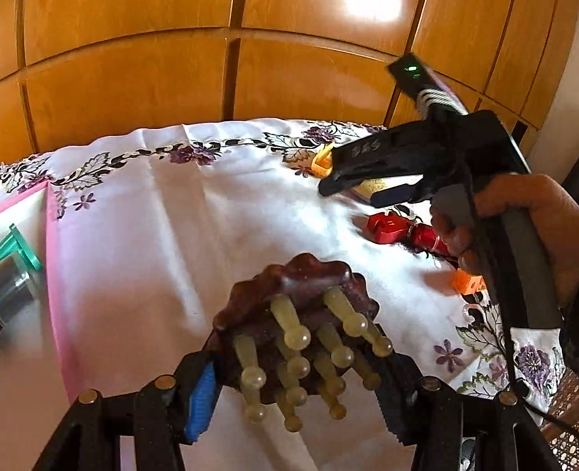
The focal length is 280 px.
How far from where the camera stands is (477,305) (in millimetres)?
219

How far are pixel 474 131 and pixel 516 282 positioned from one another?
9.0 cm

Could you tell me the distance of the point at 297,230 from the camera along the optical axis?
0.842 ft

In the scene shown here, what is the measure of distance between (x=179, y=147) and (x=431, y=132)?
31.0 centimetres

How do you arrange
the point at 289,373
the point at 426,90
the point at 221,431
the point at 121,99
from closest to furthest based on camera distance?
the point at 289,373, the point at 221,431, the point at 426,90, the point at 121,99

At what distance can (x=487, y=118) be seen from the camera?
0.374ft

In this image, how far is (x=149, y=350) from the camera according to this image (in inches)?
5.82

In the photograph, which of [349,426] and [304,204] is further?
[304,204]

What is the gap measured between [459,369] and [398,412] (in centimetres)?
14.9

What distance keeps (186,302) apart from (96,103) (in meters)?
0.409

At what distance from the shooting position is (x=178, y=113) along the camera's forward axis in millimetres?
431

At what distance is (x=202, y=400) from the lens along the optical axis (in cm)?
7.4

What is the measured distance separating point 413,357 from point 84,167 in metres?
0.416

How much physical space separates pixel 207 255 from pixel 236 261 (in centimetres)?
2.4

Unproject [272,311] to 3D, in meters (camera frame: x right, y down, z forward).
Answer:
(-0.006, 0.026, 0.093)

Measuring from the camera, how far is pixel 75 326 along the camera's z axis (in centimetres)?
14.3

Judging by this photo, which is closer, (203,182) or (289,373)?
(289,373)

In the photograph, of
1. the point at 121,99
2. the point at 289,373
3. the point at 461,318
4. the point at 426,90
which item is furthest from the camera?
the point at 121,99

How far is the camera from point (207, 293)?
0.188 meters

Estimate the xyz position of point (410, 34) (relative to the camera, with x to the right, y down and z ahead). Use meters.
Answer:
(0.266, -0.460, 0.460)

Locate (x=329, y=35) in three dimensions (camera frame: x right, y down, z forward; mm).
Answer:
(72, -384, 424)

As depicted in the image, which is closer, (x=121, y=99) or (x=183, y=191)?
(x=183, y=191)

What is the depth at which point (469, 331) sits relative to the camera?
19.5cm
